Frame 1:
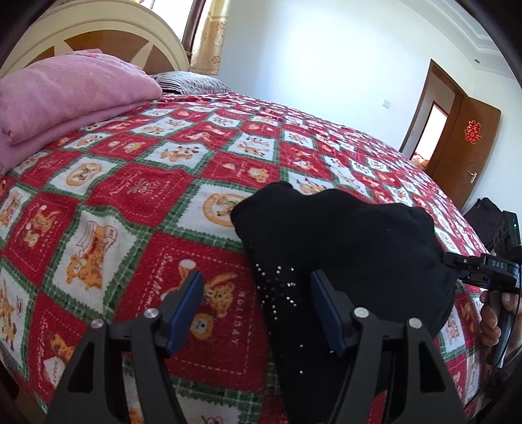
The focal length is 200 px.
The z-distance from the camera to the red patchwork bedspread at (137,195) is 6.6 in.
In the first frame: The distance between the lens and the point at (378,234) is 5.7 in.
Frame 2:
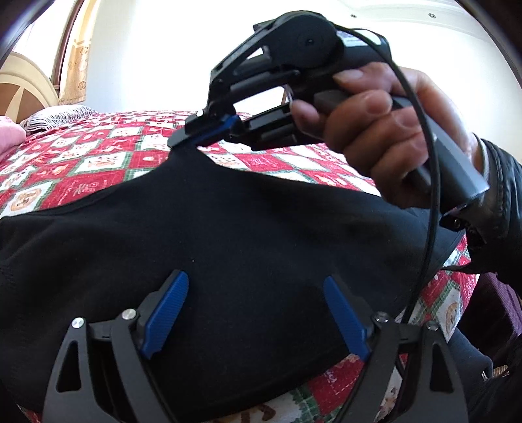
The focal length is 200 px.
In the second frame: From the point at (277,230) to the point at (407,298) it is 5.4 in.
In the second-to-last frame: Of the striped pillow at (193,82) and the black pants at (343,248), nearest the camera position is the black pants.
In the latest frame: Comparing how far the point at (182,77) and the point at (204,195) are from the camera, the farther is the point at (182,77).
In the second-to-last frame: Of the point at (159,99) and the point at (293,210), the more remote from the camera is the point at (159,99).
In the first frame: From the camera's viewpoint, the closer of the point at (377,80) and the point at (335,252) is the point at (335,252).
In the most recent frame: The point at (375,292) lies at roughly 5.1 in from the camera.
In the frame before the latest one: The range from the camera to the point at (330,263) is 5.0 in.
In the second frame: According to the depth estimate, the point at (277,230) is 6.2 in from the camera.
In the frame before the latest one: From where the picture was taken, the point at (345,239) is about 5.4 in away.
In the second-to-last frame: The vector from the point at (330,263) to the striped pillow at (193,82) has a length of 44.8 in.
